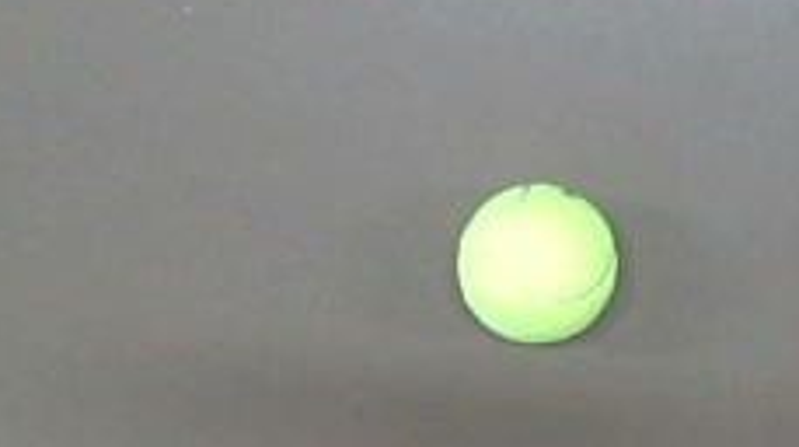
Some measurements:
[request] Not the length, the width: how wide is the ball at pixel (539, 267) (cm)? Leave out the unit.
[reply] 6.7
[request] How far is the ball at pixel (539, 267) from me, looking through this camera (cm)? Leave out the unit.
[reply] 54.4
